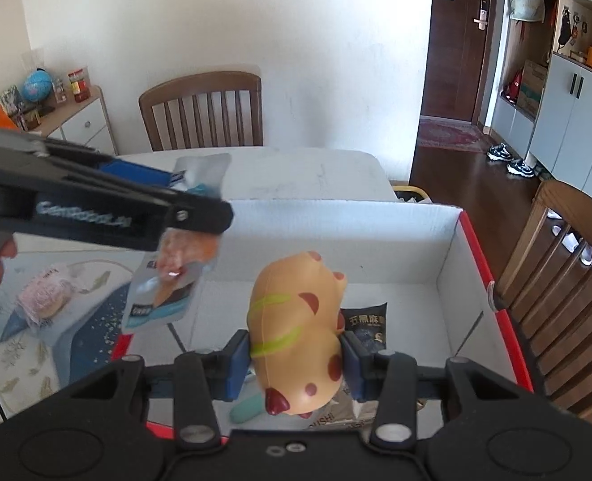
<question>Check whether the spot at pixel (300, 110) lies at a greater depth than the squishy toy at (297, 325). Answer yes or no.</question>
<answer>Yes.</answer>
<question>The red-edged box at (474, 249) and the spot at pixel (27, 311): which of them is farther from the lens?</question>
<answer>The spot at pixel (27, 311).</answer>
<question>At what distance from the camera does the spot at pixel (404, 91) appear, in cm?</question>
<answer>113.5 centimeters.</answer>
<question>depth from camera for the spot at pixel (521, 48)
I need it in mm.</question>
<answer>1930 millimeters.</answer>
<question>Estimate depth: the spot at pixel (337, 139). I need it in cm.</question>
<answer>129.2 centimeters.</answer>
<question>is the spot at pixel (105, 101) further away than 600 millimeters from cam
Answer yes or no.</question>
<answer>Yes.</answer>
